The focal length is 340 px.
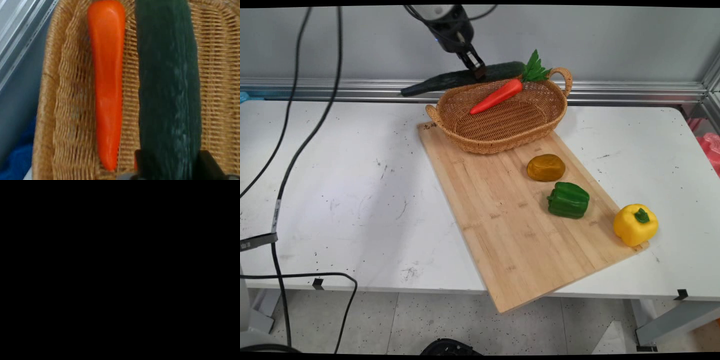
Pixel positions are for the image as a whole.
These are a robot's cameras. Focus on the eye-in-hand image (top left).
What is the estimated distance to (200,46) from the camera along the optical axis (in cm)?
39.1

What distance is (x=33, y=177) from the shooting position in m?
0.301

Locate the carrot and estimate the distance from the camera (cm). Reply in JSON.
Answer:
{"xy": [107, 72], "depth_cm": 34.6}

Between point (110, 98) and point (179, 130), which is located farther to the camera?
point (110, 98)

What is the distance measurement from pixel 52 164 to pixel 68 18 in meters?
0.150

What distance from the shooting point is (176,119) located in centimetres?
15.9

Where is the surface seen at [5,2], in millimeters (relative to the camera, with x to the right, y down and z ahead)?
(-150, -115, 462)

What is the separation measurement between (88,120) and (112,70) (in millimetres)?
59

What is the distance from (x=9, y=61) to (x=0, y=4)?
74 mm

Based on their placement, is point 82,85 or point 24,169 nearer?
point 82,85

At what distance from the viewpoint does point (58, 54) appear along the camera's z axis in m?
0.351

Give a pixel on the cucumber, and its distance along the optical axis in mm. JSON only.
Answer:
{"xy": [170, 84], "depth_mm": 162}

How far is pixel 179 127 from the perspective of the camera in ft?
0.520

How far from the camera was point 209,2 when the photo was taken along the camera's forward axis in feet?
1.318

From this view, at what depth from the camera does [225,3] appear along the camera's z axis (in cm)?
39.8

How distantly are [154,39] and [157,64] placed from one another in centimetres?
1.3

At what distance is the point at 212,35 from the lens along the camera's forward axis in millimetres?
392

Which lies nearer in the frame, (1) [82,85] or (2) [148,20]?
(2) [148,20]

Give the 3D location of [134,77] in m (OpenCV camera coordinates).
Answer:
(0.017, -0.014, 0.386)
